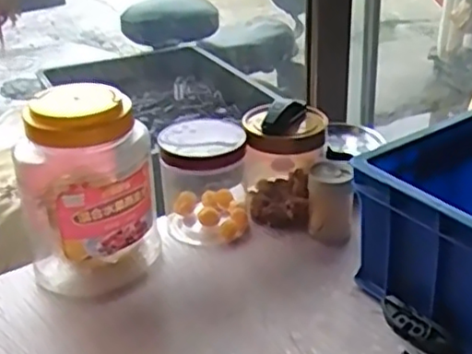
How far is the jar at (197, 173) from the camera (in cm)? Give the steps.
Endpoints: (201, 119), (201, 245)
True size ≈ 12.7 cm
Size in pixels = 245 - 119 = 126 px
Focal length ≈ 660 px
Depth = focal length × true size / size in pixels = 660 × 12.7 / 126 = 66.5 cm
